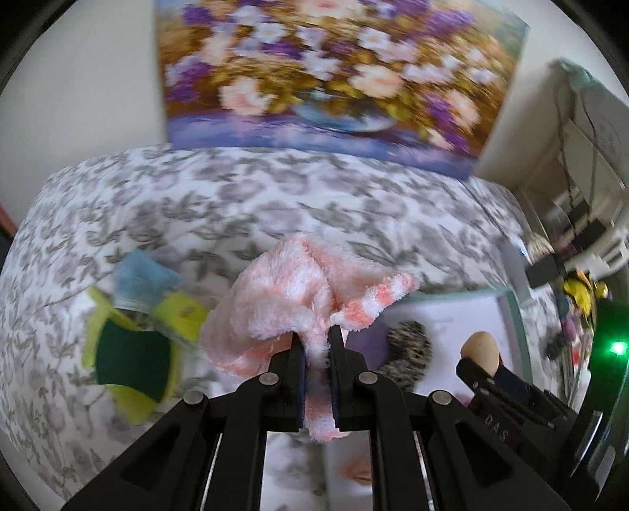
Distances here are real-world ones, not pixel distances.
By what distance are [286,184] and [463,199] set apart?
1.061 ft

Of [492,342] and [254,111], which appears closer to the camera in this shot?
[492,342]

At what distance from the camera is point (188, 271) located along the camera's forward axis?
0.847ft

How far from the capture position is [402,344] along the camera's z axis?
0.205 meters

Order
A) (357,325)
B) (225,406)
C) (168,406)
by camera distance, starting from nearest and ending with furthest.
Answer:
1. (225,406)
2. (357,325)
3. (168,406)

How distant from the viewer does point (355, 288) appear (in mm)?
131

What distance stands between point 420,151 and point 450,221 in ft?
0.459

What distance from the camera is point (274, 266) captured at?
0.141 meters

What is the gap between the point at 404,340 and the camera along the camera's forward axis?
0.206 meters

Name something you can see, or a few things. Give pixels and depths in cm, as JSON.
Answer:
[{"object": "large floral painting", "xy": [334, 75], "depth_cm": 26.9}, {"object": "fluffy pink-and-white striped cloth", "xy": [291, 291], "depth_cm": 13.1}]

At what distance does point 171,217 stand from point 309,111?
0.863 feet

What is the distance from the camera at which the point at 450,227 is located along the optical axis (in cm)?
33.4

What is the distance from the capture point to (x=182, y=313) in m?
0.200

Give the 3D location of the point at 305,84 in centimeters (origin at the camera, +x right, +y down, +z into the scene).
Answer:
(-1.2, -27.7, 28.3)

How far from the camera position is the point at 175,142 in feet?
1.132

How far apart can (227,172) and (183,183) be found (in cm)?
7.3

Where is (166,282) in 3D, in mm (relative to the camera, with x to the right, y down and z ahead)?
(-157, 13, 224)

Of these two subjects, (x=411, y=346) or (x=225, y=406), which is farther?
(x=411, y=346)
